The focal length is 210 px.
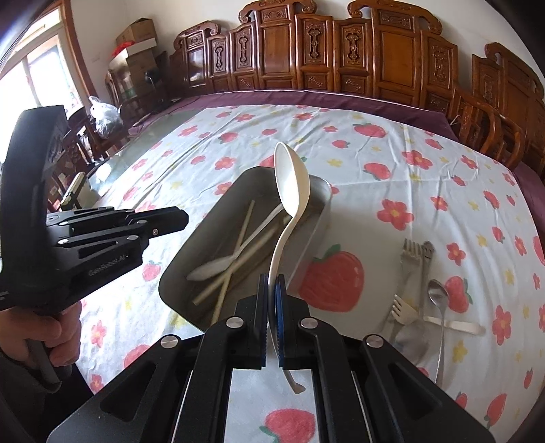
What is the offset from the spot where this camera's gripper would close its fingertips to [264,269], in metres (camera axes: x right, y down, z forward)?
(-0.009, 0.009, 0.112)

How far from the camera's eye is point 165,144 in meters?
0.532

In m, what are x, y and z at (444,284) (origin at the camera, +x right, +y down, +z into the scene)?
(0.210, 0.066, 0.184)

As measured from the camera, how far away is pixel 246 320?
83 millimetres

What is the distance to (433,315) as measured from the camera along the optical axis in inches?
6.60

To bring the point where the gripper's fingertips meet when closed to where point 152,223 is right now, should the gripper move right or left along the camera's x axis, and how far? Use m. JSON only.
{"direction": "left", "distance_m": 0.092}

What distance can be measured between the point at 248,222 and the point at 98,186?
571 millimetres

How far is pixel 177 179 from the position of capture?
1.293 ft

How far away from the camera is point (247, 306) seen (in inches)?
3.61

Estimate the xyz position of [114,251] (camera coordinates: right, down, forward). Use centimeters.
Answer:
(-8.6, 1.2, 9.2)

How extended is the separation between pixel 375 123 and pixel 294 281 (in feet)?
1.532

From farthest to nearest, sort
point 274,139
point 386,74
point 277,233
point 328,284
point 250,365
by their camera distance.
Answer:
point 386,74 → point 274,139 → point 277,233 → point 328,284 → point 250,365

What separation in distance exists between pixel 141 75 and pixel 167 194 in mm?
1725

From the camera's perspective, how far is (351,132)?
41.1 centimetres

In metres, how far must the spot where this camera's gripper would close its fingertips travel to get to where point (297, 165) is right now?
0.086

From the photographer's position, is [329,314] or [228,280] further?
[228,280]

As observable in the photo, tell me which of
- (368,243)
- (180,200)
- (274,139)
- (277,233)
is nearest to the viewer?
(368,243)

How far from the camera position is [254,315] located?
86mm

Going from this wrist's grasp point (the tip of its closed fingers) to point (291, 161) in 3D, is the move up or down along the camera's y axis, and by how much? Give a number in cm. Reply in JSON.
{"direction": "up", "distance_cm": 8.6}

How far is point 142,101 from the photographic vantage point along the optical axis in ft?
4.045

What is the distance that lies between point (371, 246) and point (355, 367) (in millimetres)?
198

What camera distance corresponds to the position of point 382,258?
224 mm

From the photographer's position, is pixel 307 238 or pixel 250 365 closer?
pixel 250 365

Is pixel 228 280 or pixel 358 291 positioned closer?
pixel 358 291

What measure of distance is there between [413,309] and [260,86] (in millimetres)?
1413

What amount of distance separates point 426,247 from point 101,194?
0.736 metres

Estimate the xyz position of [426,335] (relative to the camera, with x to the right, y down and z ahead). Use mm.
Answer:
(165, 112, 157)
